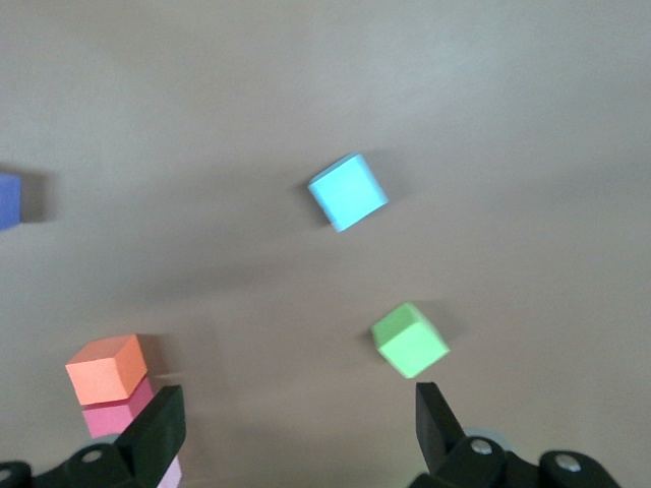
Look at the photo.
If I'm looking through this camera, how far away is the spot at (312, 459)? Use meters. A rough figure will do. Return JSON.
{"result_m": 0.60}
What's the range from the camera to the spot at (188, 206)? Use meters. A rough figure will do. Return JSON.
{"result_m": 0.48}
Compared with the spot at (592, 377), is the spot at (603, 204) farther from the camera? Return JSON.
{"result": false}
how far the spot at (637, 246) from the spot at (312, 459)
Use meters. A rough figure will do. Return JSON.
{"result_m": 0.54}
Taking 0.78 m as the threshold, is the spot at (637, 246) beyond it from the camera? Return JSON.
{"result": false}
